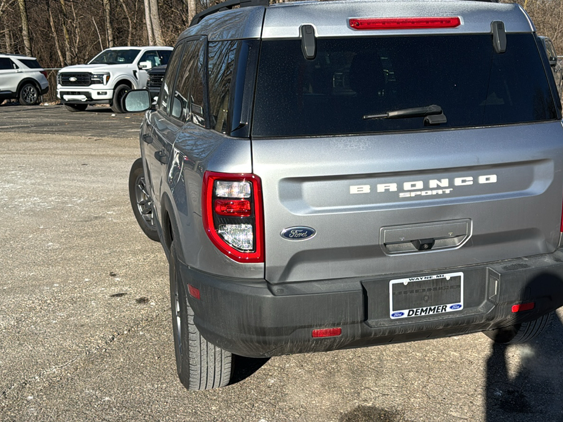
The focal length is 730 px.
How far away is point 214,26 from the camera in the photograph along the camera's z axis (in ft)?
13.7

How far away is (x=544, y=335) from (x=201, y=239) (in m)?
2.48

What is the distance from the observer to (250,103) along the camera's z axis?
10.6 feet

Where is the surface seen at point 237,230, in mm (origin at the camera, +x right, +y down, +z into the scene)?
(-191, 84, 3166)

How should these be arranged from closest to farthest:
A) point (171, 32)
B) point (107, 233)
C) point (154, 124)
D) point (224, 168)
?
point (224, 168), point (154, 124), point (107, 233), point (171, 32)

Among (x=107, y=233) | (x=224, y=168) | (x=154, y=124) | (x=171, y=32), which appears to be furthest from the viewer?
(x=171, y=32)

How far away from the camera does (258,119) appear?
10.5 feet

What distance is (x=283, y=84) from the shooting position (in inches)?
129

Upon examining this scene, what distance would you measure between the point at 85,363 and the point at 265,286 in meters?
1.68

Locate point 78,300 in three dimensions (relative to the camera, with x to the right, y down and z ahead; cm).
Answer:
(-151, 66, 545)

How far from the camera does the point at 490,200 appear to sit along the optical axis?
334 centimetres

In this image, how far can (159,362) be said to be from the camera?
14.1 ft

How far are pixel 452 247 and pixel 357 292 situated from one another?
20.2 inches

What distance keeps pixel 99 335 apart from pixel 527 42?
314 centimetres

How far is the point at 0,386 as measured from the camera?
13.4 ft

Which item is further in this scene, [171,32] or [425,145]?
[171,32]

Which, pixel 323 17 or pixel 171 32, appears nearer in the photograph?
pixel 323 17

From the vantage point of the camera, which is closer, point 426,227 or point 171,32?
point 426,227

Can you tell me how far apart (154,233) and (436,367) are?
10.8ft

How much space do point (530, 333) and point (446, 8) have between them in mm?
1964

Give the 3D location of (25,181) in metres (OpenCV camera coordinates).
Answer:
(-3.70, -0.43, 10.68)

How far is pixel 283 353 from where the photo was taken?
336 centimetres

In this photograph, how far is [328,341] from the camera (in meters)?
3.27
